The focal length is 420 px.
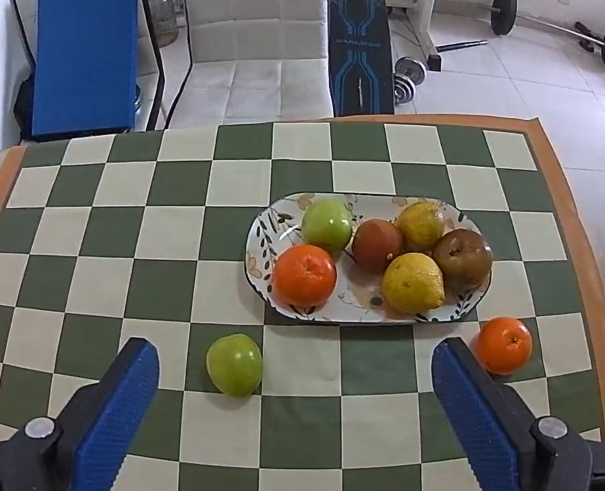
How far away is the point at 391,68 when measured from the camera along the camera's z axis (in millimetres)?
1512

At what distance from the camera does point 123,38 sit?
86.6 centimetres

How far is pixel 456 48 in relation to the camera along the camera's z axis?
1.880 m

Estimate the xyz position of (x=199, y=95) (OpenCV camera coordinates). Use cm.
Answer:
(-27.1, -39.4, 102.8)

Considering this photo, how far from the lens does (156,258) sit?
464 mm

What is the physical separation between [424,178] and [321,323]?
0.243 m

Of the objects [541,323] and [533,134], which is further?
[533,134]

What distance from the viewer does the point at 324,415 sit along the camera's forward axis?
0.384 meters

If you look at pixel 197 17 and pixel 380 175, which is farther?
pixel 197 17

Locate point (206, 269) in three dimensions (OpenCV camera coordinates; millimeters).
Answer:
(-108, 27, 459)

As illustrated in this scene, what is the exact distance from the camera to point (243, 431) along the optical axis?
1.229 ft

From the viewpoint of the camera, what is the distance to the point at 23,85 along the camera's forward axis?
3.078 ft

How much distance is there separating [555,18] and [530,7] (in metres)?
0.229

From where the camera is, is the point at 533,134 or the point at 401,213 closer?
the point at 401,213

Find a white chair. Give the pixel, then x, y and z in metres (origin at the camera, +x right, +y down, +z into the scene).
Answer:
[256, 20], at (-0.122, -0.611, 1.008)

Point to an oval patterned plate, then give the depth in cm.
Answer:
(264,237), 46.2 cm

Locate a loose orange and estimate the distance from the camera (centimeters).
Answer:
[504, 345], 37.4 centimeters

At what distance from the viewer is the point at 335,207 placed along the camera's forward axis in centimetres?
43.6

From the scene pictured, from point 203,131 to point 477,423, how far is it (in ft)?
1.803

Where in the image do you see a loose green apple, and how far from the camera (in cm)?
(234,363), 36.3 cm

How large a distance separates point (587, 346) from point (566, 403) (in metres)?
0.080
